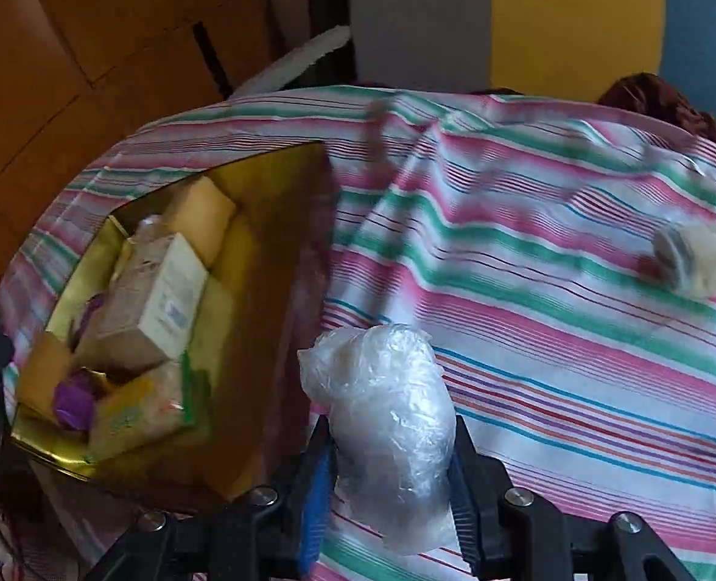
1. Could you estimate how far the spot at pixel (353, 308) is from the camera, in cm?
24.3 cm
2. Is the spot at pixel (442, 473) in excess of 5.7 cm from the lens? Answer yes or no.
yes
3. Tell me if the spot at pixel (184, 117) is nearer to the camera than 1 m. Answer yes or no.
yes
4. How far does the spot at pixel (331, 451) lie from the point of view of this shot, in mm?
101 mm
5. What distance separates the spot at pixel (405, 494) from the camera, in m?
0.095 m
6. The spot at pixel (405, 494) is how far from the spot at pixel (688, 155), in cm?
40.7 cm
